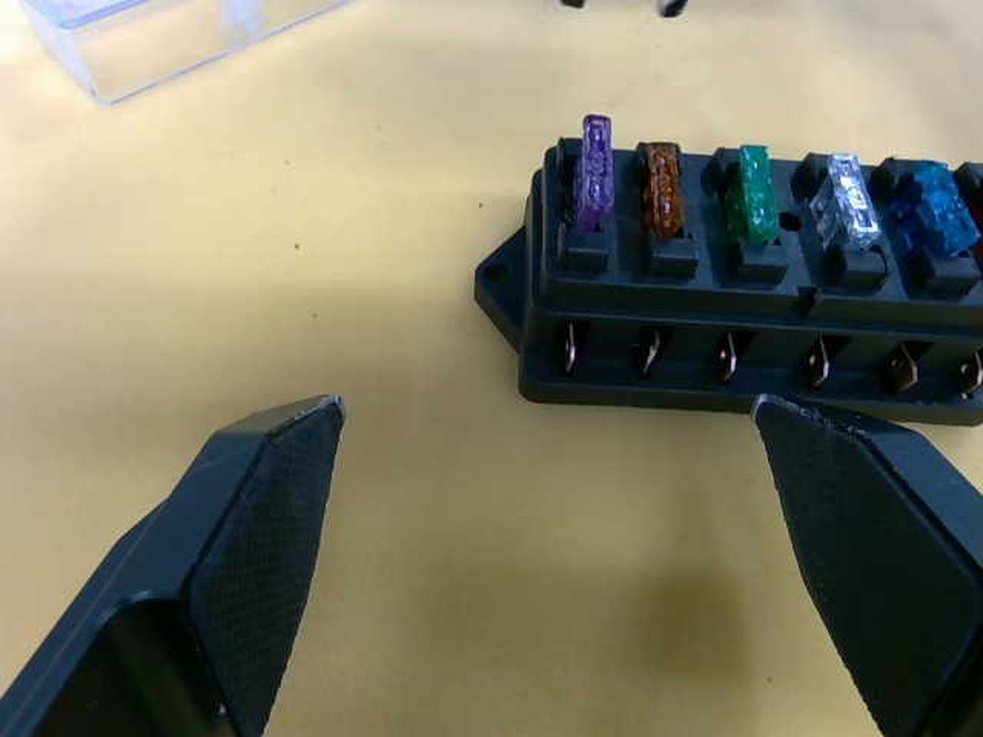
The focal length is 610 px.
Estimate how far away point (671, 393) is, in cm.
11.4
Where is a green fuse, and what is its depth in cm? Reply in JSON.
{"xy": [753, 208], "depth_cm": 10.1}
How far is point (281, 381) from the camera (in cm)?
12.0
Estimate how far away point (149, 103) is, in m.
0.166
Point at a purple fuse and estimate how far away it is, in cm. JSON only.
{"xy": [595, 168], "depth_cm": 10.1}
